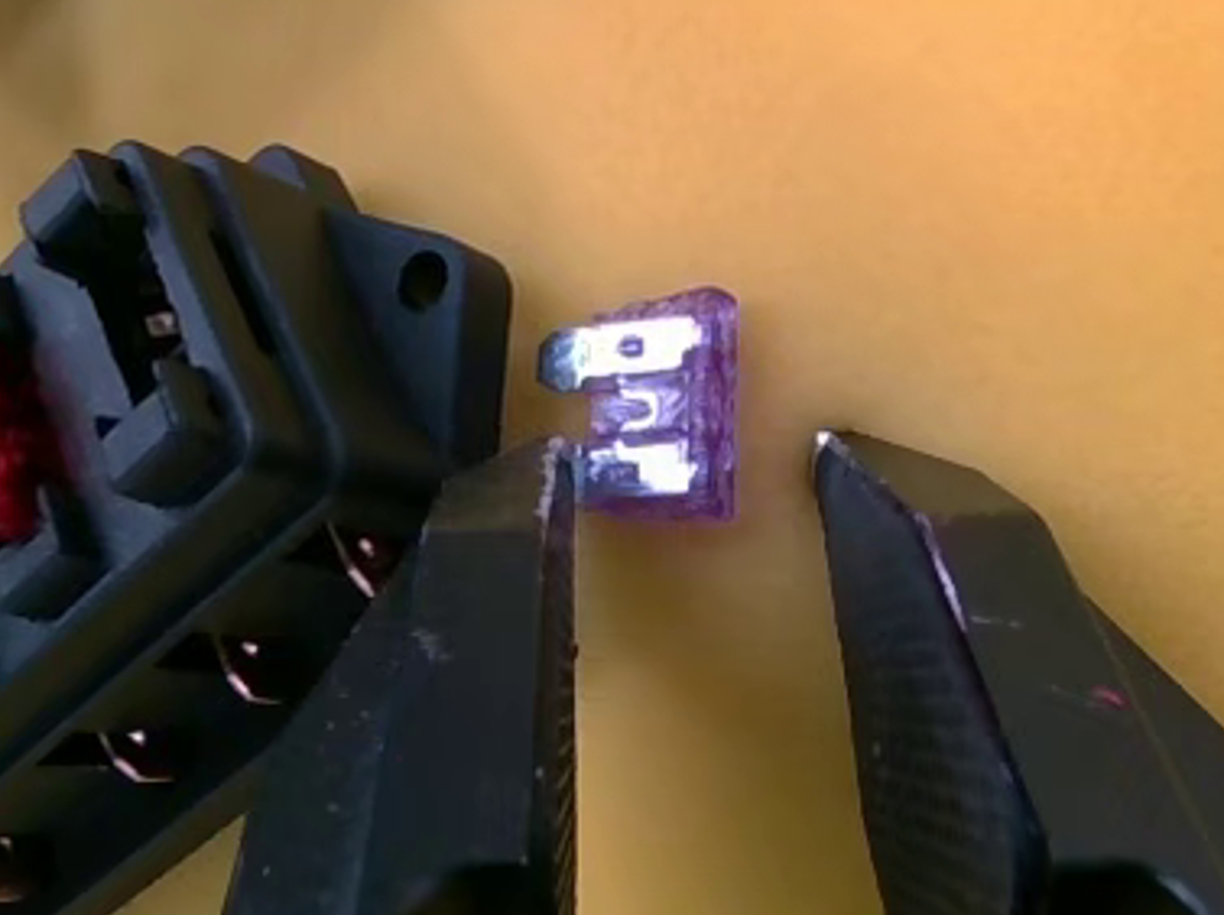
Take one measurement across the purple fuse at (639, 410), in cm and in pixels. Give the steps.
Actual size ≈ 1.7 cm
Edges: (639, 309), (639, 514)
Size in pixels = 514 - 309 = 205 px
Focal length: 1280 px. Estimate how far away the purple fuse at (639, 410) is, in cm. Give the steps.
Distance from the camera = focal length * actual size / size in pixels = 1280 * 1.7 / 205 = 10.6 cm
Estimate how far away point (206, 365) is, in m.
0.100
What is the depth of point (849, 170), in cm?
11.0
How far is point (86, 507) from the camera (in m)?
0.103
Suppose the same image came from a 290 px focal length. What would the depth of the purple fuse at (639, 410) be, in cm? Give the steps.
Distance from the camera = focal length * actual size / size in pixels = 290 * 1.7 / 205 = 2.4 cm
